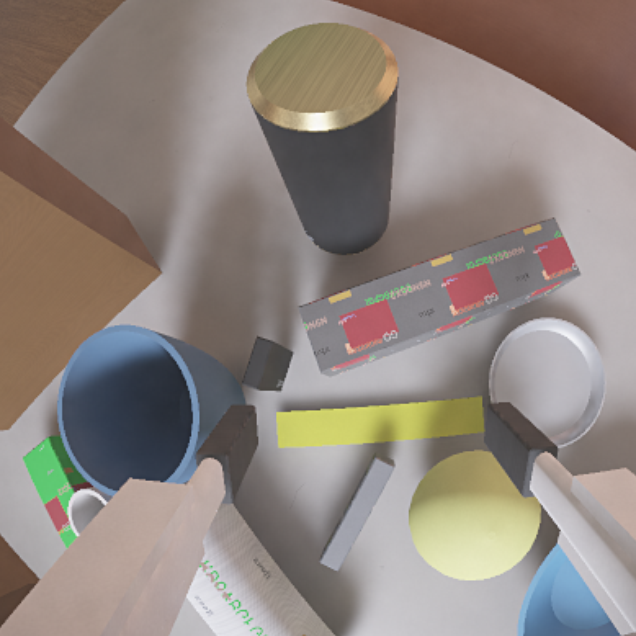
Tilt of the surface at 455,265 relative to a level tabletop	0 degrees
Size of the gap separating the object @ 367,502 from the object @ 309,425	0.5 cm
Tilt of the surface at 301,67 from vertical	90 degrees
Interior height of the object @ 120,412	9.6 cm
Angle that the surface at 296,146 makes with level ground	90 degrees
